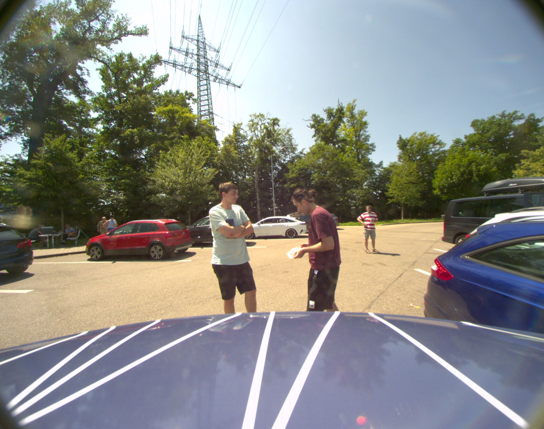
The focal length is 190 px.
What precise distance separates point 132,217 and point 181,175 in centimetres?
939

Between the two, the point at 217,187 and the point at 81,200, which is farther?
the point at 217,187

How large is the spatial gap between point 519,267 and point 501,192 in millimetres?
7022

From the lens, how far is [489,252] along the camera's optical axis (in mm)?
1528

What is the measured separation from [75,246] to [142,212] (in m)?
10.9

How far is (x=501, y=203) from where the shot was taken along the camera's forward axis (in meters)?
5.53

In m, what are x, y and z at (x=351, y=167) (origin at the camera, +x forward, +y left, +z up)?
(29.90, -12.24, 7.73)

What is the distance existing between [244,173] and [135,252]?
22.9 meters

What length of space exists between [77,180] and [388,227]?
24.6 meters

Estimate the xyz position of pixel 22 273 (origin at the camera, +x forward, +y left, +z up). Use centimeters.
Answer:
(539, 707, -159)

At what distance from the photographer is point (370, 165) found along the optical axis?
34.8 meters

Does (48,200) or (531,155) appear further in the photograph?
(531,155)

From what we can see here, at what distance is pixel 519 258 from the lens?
4.28 feet

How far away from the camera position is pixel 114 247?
6.97m

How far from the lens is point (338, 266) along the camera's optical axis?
188cm

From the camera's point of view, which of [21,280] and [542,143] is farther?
[542,143]

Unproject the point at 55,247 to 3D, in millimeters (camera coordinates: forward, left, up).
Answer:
(11575, 13168, -1895)

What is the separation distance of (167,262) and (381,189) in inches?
1386

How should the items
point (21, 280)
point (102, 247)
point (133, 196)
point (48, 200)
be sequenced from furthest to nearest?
point (133, 196) → point (48, 200) → point (102, 247) → point (21, 280)

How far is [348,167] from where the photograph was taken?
96.0 ft

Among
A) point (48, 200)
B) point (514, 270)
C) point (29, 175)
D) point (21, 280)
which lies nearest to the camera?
point (514, 270)

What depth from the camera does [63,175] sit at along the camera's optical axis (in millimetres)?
11850

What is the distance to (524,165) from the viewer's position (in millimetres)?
14476
